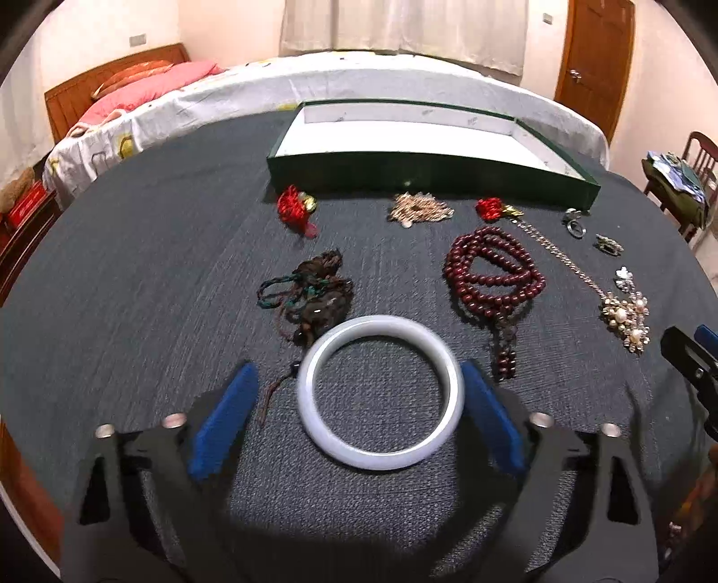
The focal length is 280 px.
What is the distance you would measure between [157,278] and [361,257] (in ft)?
0.458

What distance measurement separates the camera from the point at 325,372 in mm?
118

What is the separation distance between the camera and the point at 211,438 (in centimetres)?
6.3

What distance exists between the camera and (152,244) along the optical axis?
0.573 feet

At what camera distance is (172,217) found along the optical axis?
0.644ft

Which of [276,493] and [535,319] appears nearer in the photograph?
[276,493]

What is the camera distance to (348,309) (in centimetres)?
13.9

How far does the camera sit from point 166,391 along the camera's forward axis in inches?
4.15

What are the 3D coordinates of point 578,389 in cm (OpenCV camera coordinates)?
(11.6, 5.3, 10.5)

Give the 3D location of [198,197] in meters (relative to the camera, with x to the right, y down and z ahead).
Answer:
(-0.149, -0.085, 0.215)

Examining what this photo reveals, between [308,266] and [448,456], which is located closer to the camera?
[448,456]

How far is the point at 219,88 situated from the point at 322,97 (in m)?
0.268

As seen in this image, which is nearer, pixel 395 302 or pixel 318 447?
pixel 318 447

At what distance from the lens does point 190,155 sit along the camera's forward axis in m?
0.292

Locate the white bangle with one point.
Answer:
(381,392)

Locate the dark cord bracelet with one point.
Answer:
[309,291]

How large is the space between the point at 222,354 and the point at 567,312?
199mm

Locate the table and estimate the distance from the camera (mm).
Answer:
[134,269], 158 mm

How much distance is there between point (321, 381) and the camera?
0.115m

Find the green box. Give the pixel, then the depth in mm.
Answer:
(431,172), 197 mm

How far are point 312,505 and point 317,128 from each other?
0.380m
